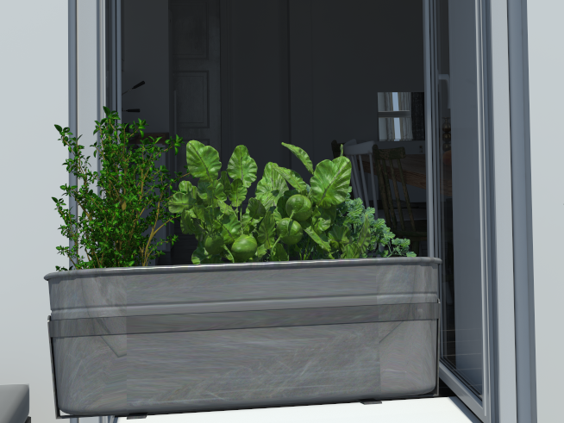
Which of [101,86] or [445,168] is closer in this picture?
[101,86]

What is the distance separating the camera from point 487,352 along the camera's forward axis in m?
2.29

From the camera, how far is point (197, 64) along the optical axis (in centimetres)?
782

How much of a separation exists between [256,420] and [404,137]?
593 centimetres

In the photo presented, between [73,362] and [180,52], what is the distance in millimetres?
7180

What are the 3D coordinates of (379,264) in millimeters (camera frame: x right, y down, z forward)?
(115, 60, 911)

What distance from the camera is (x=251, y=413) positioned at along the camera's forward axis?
2533 millimetres

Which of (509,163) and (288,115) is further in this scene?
(288,115)

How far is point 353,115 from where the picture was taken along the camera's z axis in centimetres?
802

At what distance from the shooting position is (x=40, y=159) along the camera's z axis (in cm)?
189

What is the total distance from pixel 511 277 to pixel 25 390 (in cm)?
131

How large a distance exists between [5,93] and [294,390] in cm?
129

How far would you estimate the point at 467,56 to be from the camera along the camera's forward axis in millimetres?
12566

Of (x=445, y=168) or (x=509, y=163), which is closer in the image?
(x=509, y=163)

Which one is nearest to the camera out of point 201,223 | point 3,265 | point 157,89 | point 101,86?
point 201,223

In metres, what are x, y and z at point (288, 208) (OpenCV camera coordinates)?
(0.01, 0.00, 0.95)

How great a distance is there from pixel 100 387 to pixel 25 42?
4.04ft

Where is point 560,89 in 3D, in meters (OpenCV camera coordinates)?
(0.76, -0.33, 2.03)

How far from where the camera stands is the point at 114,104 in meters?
1.54

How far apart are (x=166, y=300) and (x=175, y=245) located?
511 cm

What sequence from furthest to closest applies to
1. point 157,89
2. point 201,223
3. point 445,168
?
point 445,168 > point 157,89 > point 201,223

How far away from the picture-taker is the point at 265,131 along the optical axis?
26.0ft

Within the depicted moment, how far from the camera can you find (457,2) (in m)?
12.2
